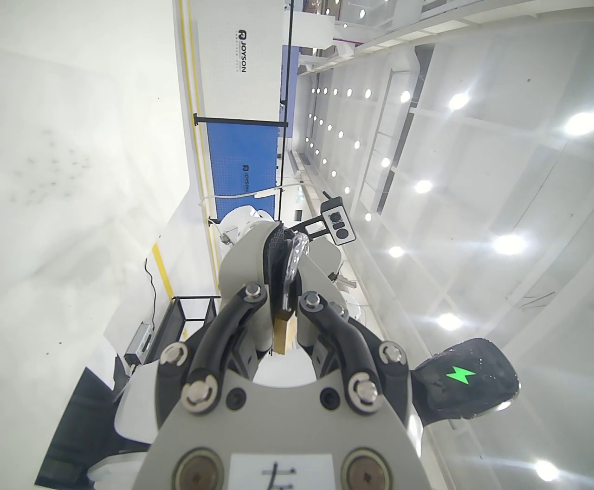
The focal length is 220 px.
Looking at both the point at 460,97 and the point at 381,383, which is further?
the point at 460,97

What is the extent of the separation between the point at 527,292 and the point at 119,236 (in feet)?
19.947

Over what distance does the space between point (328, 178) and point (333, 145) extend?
1211mm

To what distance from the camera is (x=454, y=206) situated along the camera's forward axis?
476.5 centimetres

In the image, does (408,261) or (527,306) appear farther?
(408,261)

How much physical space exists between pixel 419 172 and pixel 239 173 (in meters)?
4.732

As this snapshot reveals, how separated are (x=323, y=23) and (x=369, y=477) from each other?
7998mm

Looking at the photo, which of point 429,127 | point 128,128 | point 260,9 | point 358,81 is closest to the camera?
point 128,128

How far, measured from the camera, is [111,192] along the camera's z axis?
1.087 ft

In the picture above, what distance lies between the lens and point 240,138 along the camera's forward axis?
275.8 centimetres

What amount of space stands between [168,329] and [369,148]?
6.974 m

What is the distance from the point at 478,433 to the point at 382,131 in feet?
24.111

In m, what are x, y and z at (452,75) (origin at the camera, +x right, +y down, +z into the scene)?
(3.511, -3.635, 4.461)

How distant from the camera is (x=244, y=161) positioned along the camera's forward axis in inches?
114.60

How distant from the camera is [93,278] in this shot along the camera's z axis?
306 mm

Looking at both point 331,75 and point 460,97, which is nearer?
point 460,97

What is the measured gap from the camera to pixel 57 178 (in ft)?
0.756

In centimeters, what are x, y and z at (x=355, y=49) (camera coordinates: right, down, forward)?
(191.6, -563.8, 614.4)

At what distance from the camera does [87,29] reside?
24.1cm

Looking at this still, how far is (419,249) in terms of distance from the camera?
219.88 inches

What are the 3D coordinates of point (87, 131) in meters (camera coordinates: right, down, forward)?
(-0.261, -0.147, 0.271)

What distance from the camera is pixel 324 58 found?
7.207 m

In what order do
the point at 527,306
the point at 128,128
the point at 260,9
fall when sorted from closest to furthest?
the point at 128,128 < the point at 260,9 < the point at 527,306
